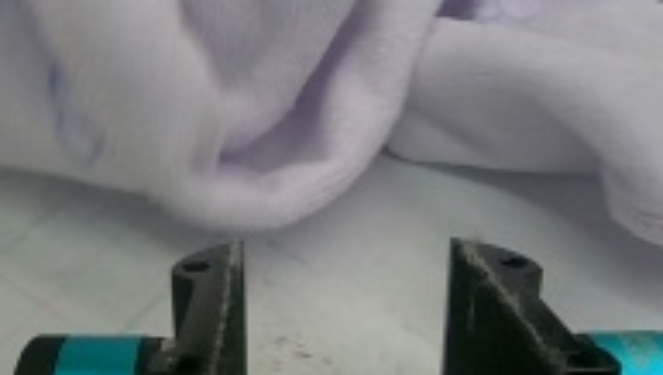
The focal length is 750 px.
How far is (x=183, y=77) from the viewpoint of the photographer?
0.158m

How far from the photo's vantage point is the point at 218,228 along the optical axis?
0.181 meters

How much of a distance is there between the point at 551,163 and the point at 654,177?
0.103ft

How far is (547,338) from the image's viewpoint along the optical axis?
80mm

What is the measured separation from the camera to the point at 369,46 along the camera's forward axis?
0.195 meters

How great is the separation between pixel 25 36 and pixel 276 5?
2.24 inches

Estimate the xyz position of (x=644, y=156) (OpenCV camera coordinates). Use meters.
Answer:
(0.066, -0.006, 0.167)

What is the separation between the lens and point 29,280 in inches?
6.55

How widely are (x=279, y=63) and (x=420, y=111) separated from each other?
0.131ft

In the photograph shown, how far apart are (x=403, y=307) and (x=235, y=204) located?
0.044 m

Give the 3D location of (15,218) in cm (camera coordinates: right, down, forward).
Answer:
(-7.8, 0.7, 17.9)

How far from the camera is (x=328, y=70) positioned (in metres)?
0.196

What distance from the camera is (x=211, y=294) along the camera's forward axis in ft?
0.281

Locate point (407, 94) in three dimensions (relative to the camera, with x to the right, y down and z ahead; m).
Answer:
(0.019, -0.023, 0.196)

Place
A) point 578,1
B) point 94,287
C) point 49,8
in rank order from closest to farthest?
point 49,8 → point 94,287 → point 578,1

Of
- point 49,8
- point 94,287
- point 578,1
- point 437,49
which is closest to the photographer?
point 49,8

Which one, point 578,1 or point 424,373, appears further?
point 578,1

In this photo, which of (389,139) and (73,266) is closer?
(73,266)

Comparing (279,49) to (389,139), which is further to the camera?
(389,139)

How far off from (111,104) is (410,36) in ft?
0.261

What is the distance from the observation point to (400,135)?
20.2 centimetres

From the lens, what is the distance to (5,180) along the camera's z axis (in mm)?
189

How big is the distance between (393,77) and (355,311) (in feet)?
0.198
